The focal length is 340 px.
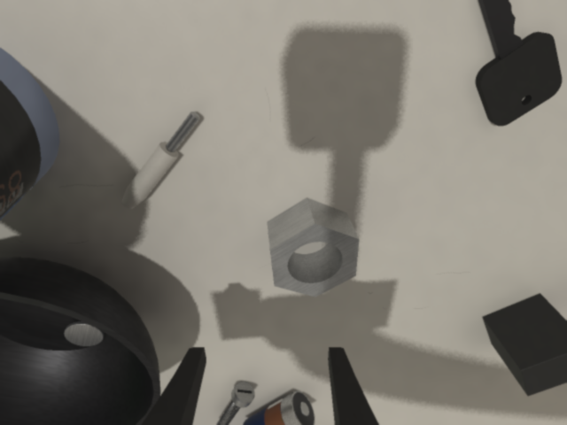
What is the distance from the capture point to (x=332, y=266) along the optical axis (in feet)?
0.525

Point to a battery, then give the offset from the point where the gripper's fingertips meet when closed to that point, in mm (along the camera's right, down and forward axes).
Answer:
(285, 412), offset (8, 84, 104)

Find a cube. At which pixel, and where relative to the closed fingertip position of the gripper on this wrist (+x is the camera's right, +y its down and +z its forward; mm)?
[531,343], offset (152, 23, 69)

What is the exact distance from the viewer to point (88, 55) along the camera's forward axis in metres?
0.113

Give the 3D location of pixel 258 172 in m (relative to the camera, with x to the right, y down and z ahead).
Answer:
(-0.011, -0.017, 0.145)

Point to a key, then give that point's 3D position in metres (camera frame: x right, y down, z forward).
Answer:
(515, 67), at (0.087, -0.055, 0.128)

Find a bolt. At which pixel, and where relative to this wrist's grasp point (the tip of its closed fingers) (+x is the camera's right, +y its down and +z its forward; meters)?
(239, 399), offset (-0.022, 0.069, 0.092)

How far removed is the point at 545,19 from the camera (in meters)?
0.123

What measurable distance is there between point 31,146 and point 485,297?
243 millimetres

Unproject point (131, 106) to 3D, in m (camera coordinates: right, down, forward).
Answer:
(-0.056, -0.039, 0.124)

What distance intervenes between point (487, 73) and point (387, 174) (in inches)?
2.08

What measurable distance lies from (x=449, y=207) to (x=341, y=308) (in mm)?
84

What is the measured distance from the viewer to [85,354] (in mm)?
189

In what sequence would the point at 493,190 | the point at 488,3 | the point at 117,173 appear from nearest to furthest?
the point at 488,3, the point at 117,173, the point at 493,190

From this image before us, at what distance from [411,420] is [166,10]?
1.148 feet

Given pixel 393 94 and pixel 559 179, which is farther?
pixel 559 179

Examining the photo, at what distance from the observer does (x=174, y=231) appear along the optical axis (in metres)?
0.157

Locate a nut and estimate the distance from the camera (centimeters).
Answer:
(319, 263), 16.7 centimeters

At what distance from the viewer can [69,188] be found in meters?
0.139

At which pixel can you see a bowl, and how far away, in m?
(65, 367), 0.188 m

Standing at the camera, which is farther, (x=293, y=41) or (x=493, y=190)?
(x=493, y=190)

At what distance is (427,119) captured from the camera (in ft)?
0.459

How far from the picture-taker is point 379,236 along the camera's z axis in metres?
0.173
